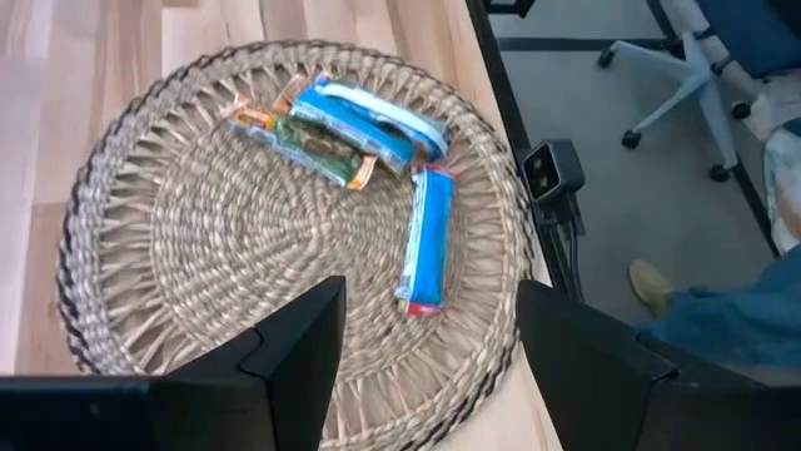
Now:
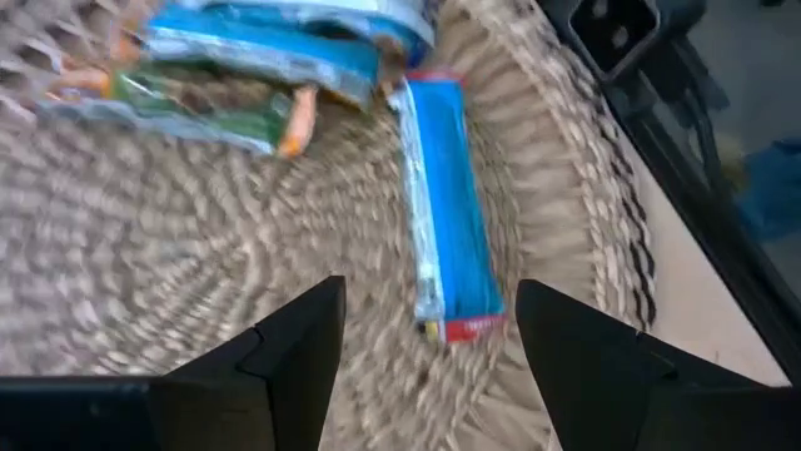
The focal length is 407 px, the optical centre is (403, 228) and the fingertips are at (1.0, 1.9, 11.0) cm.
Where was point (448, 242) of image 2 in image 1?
[424, 262]
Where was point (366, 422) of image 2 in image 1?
[351, 344]
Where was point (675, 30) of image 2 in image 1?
[568, 188]
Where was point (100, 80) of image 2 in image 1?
[266, 120]
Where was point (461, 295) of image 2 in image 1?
[422, 291]
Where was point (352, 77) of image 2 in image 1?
[397, 158]
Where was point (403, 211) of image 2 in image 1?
[403, 238]
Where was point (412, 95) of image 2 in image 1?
[426, 178]
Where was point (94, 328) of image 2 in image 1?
[218, 248]
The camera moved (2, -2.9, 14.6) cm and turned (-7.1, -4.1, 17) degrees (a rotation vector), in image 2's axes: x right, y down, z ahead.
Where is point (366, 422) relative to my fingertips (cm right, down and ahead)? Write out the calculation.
Match in image 1: (351, 344)
Lens distortion: small
Corrected for the turn = (351, 344) rotated by (7.1, 4.1, -17) degrees = (409, 297)
Parallax in y = 297 − 422 = -125 px
Pixels from centre = 297 − 228 = 69 px
Depth = (focal length × move down − pixels from centre × move ahead) / parallax = (407 × (-2.9) − 69 × 14.6) / (-125) = (-1180.3 − 1007.4) / (-125) = -2187.7 / (-125) = 17.5 cm
Right of the camera = (x − centre x) × depth / focal length = (366 − 403) × 17.5 / 407 = -1.6 cm
Down from the camera = (y − centre y) × depth / focal length = (422 − 228) × 17.5 / 407 = 8.3 cm
Offset = (right, down, depth) − fingertips = (-1.6, 8.3, 17.5) − (1.0, 1.9, 11.0) = (-2.6, 6.4, 6.5) cm
If I closed now, would that point be between the fingertips? no
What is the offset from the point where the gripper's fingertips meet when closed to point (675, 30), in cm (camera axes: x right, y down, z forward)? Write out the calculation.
Match in image 1: (568, 188)
Lens distortion: small
Corrected for the turn = (568, 188) rotated by (7.1, 4.1, -17) degrees = (580, 80)
Parallax in x = 580 − 675 = -95 px
Pixels from centre = 580 − 403 = 177 px
Depth = (focal length × move right − pixels from centre × move ahead) / parallax = (407 × 2 − 177 × 14.6) / (-95) = (814 − 2584.2) / (-95) = -1770.2 / (-95) = 18.6 cm
Right of the camera ≈ 12.6 cm
Down from the camera ≈ -9.2 cm
Offset = (right, down, depth) − fingertips = (12.6, -9.2, 18.6) − (1.0, 1.9, 11.0) = (11.6, -11.1, 7.6) cm
If I closed now, would that point be between the fingertips? no
